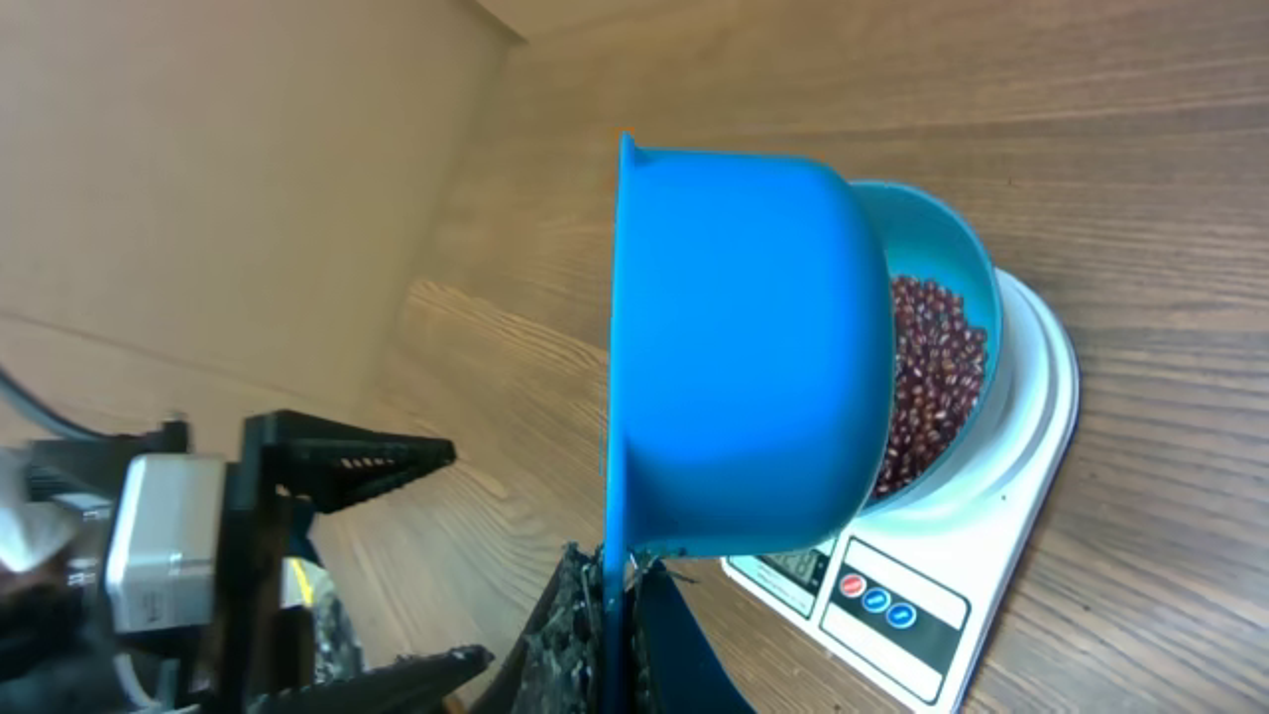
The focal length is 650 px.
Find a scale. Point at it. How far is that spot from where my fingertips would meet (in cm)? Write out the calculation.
Where the fingertips would meet: pixel (627, 590), depth ≈ 9.5 cm
Scale: pixel (887, 595), depth ≈ 32.9 cm
Forward = object depth − fingertip depth = 32.9 − 9.5 = 23.4 cm
Right of the fingertips ≈ 13.3 cm
Down from the fingertips ≈ 9.0 cm
Distance = √(forward² + right² + down²) = √(23.4² + 13.3² + 9.0²) = 28.4 cm
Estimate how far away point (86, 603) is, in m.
0.23
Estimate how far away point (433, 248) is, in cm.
95.3
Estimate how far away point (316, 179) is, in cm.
85.6
